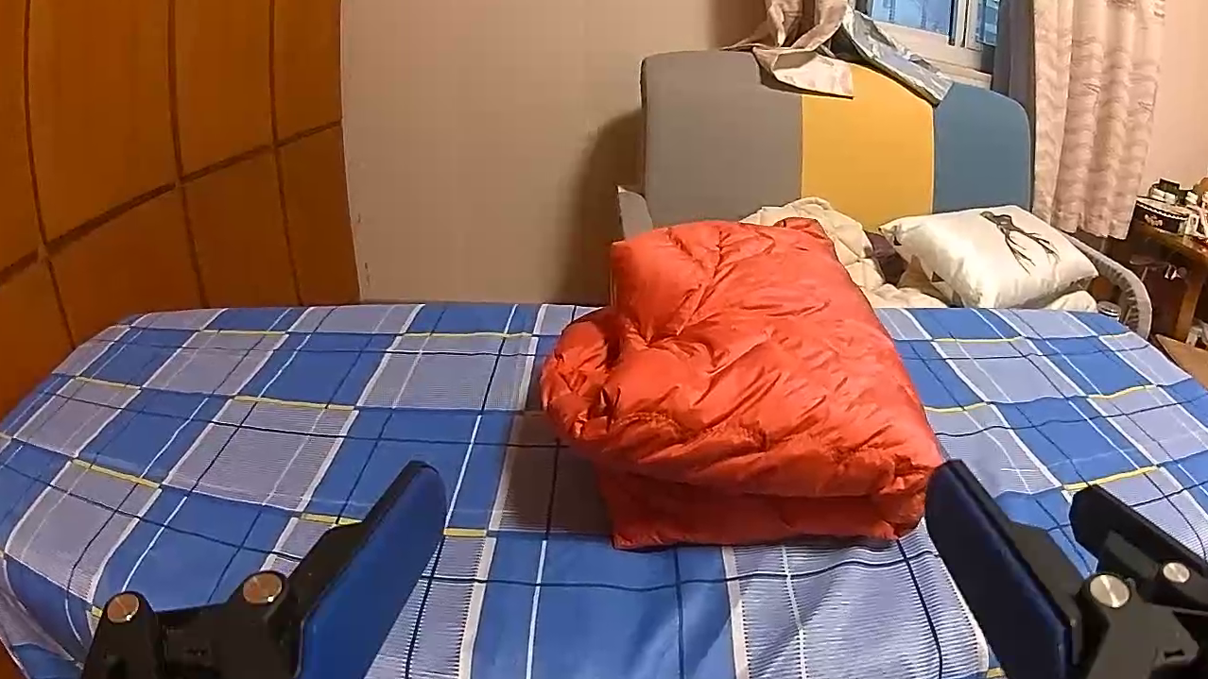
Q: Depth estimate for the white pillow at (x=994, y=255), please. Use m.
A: 1.121 meters.
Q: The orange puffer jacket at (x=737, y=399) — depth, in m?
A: 0.360 meters.
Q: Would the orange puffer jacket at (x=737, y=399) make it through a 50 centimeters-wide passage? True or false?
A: True.
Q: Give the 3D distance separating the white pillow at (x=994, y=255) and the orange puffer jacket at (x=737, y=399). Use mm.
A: 1010 millimeters.
